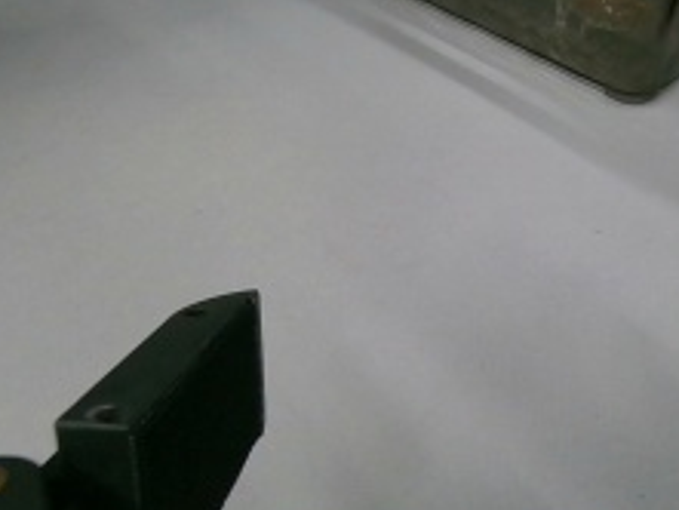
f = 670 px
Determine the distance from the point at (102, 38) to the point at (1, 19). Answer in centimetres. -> 6.1 cm
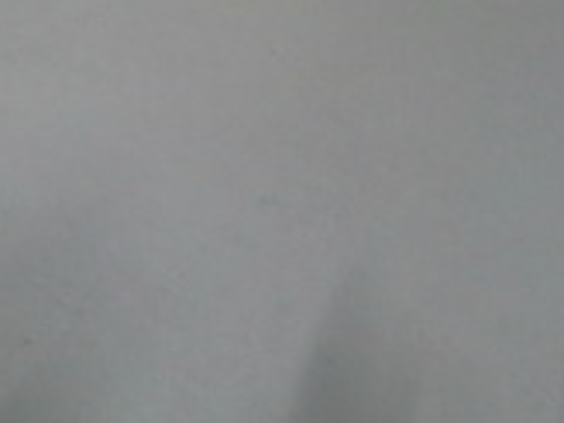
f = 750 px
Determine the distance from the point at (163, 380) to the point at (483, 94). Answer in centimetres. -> 12.7 cm
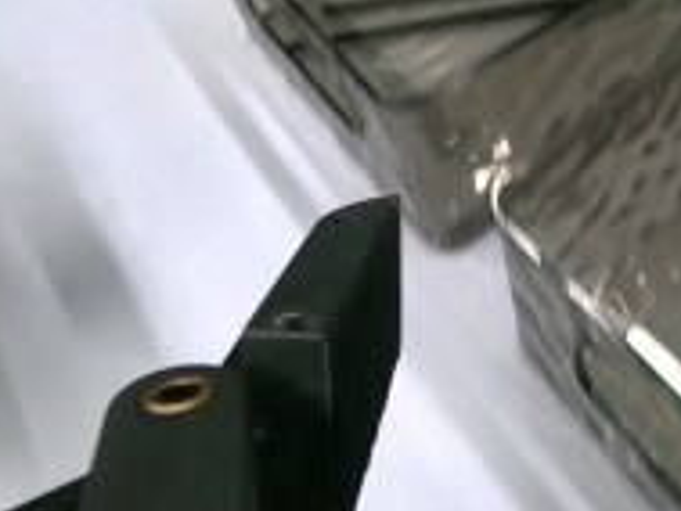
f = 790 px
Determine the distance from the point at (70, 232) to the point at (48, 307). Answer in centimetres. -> 3.1 cm
